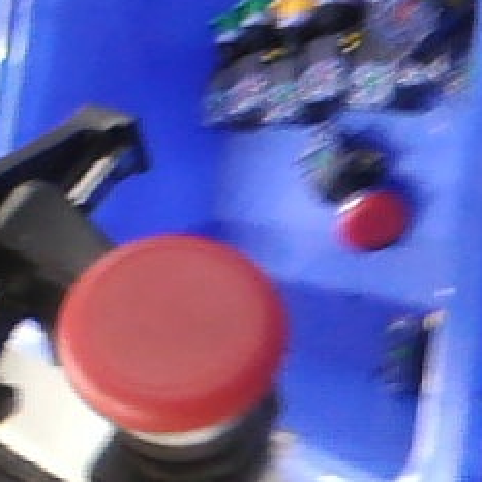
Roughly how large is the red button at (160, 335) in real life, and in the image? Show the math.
Physical size ≈ 3.8 cm
Endpoints: (56, 335), (286, 335)
Size in pixels = 286 − 56 = 230 px
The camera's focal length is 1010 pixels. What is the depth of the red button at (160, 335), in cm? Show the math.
Depth = focal length × physical size ÷ size in pixels = 1010 × 3.8 ÷ 230 = 16.7 cm
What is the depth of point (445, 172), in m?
0.497
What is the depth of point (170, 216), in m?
0.674
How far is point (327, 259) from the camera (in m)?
0.561
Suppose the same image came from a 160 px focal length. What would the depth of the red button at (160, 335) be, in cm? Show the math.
Depth = focal length × physical size ÷ size in pixels = 160 × 3.8 ÷ 230 = 2.6 cm
